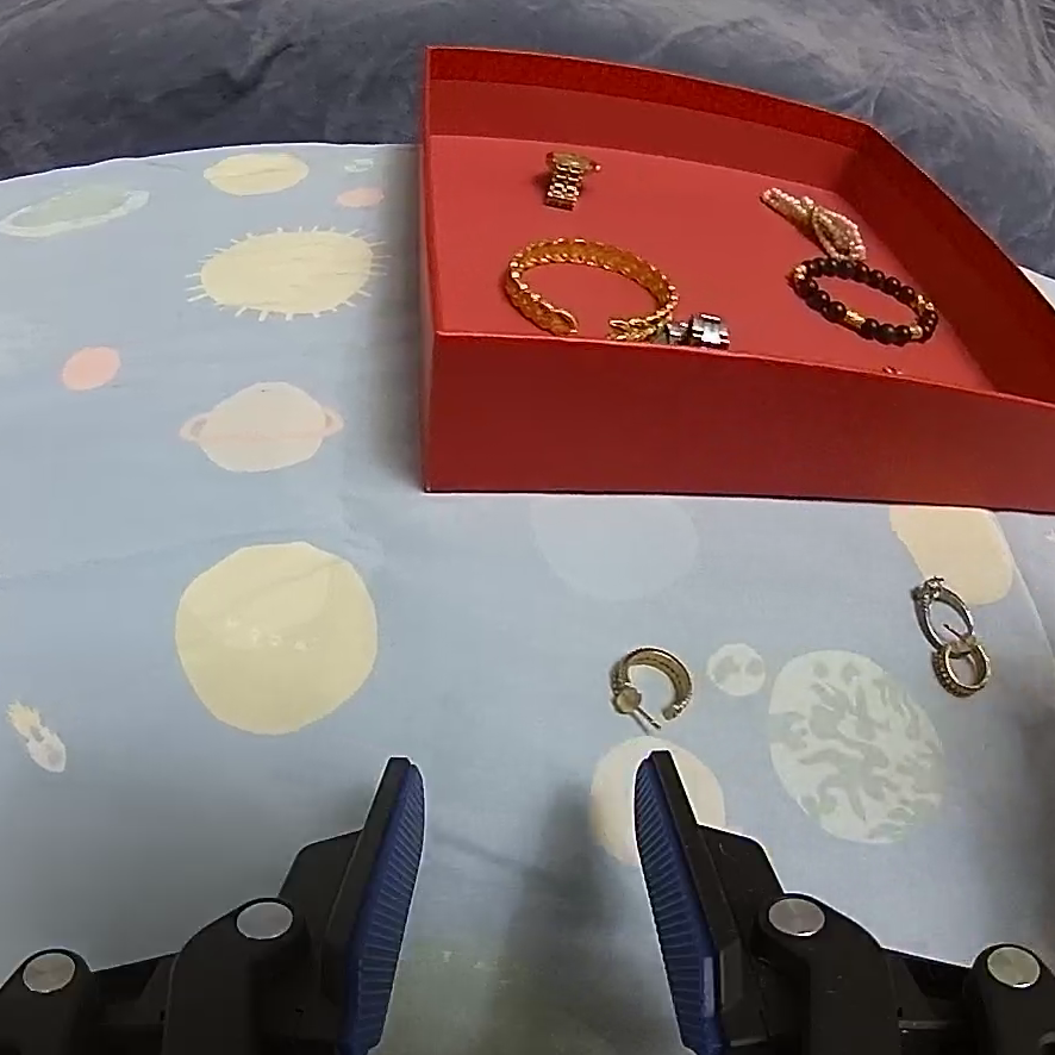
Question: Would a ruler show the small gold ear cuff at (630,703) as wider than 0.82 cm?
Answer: Yes.

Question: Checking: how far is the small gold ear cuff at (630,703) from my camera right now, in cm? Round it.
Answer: That's 16 cm.

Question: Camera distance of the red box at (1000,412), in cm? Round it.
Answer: Around 18 cm.

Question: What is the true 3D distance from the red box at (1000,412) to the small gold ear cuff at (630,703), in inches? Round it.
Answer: It's about 5 in.

